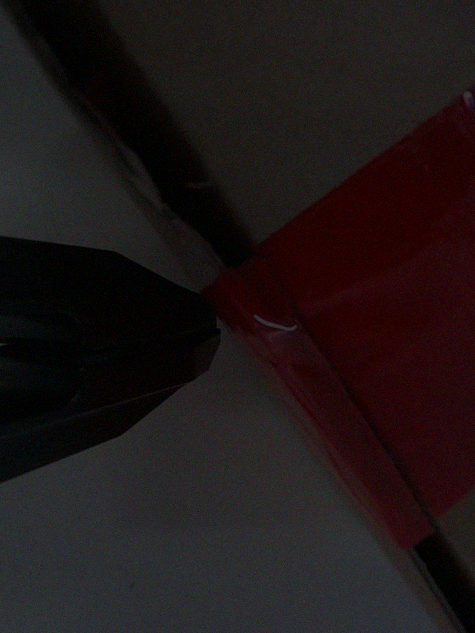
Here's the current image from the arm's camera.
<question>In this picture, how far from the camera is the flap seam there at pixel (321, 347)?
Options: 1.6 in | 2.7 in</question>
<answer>2.7 in</answer>
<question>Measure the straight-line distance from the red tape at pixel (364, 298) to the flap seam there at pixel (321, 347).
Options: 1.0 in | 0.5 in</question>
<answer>0.5 in</answer>
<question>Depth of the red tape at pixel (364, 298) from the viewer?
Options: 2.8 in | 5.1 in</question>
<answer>2.8 in</answer>
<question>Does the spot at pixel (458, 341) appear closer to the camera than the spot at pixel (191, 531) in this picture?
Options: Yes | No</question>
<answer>Yes</answer>
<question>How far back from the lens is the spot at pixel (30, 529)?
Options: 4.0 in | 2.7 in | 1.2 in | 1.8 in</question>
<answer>4.0 in</answer>
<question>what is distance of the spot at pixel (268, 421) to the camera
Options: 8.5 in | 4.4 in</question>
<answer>4.4 in</answer>
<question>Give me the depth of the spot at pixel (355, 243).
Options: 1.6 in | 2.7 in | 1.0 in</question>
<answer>2.7 in</answer>
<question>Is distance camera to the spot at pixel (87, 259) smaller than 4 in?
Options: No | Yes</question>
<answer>Yes</answer>
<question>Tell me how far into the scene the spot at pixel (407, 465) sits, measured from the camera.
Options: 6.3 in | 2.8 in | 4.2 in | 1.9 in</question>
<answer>2.8 in</answer>
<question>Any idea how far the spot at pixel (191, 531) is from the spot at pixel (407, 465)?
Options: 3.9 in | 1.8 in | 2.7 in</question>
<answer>2.7 in</answer>
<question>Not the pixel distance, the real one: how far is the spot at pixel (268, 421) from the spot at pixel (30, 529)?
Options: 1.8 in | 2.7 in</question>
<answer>2.7 in</answer>
